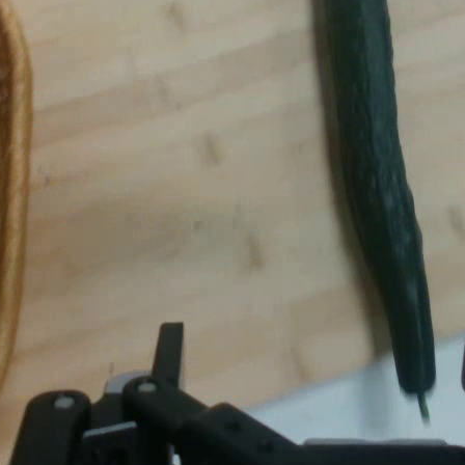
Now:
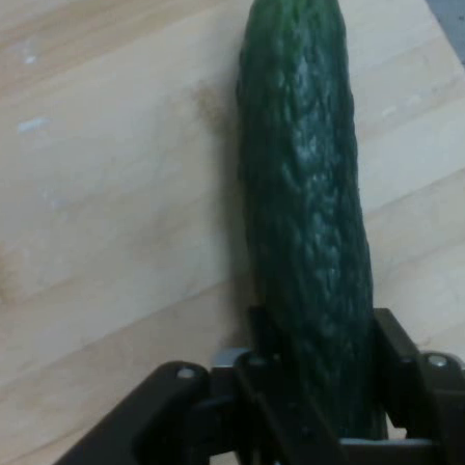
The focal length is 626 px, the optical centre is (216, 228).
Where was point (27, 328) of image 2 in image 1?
[189, 37]
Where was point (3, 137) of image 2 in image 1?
out of view
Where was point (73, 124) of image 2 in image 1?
out of view
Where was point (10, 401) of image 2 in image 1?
[178, 70]
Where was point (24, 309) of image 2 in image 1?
[188, 28]
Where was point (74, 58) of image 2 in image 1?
out of view
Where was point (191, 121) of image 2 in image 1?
out of view
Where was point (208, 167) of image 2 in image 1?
out of view
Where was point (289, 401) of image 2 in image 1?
on the gripper
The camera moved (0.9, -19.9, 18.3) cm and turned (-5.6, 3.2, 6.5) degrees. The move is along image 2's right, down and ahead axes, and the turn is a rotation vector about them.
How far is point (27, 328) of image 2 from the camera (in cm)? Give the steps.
Same point in image 1: (189, 37)
Lens distortion: small
Without the rotation = (189, 37) rotated by (5.6, -3.2, -6.5) degrees = (126, -27)
Disparity in y = -27 - 328 = -355 px
Pixels from centre = -27 - 228 = -255 px
Depth = (focal length * move down - pixels from centre * move ahead) / disparity = (626 * (-19.9) - (-255) * 18.3) / (-355) = (-12457.4 - (-4666.5)) / (-355) = -7790.9 / (-355) = 21.9 cm
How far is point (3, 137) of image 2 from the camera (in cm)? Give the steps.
Same point in image 1: out of view, so can't triangulate
Depth by eye: about 23.1 cm
